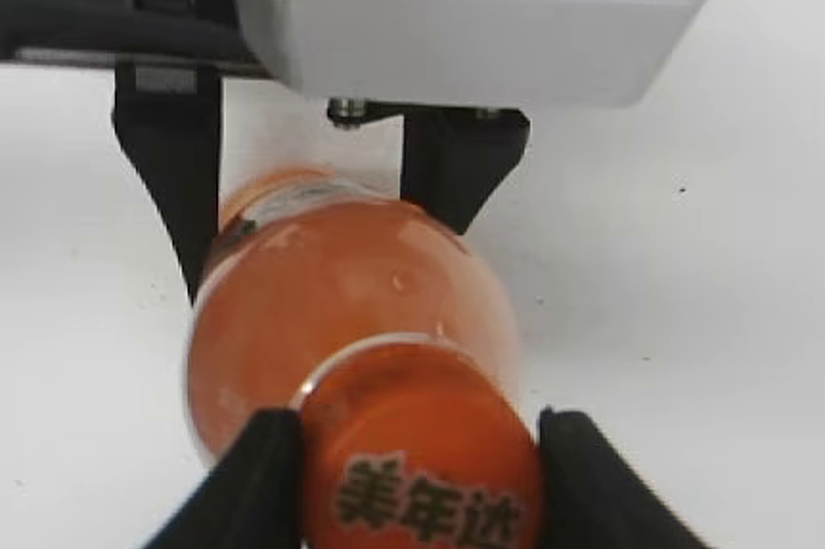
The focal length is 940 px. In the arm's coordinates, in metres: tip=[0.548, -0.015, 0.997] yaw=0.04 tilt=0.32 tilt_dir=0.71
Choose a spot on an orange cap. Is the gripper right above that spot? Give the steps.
Orange cap: at (422, 505)
Going straight down, the gripper lands at: (422, 488)
Offset right in the picture: about -0.005 m
Offset up in the picture: about 0.005 m
Picture right, in the arm's axes = (cos(yaw), sin(yaw)) = (cos(0.04), sin(0.04)) = (0.999, 0.040)
Picture up, in the arm's axes = (-sin(yaw), cos(yaw)) = (-0.040, 0.999)
Move = offset right * picture right + offset up * picture up = -0.005 * (0.999, 0.040) + 0.005 * (-0.040, 0.999) = (-0.005, 0.005) m
New position = tip + move = (0.548, -0.015) + (-0.005, 0.005) = (0.543, -0.010) m
Length of the move = sqrt((-0.005)^2 + 0.005^2) = 0.007 m
Lined up (within 0.02 m)? 0.007 < 0.02, so yes
